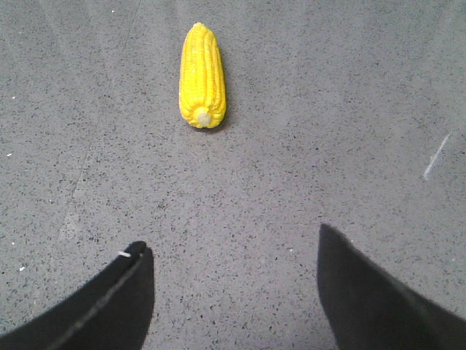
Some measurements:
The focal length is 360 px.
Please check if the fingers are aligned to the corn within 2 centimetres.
no
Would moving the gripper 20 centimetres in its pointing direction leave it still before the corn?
yes
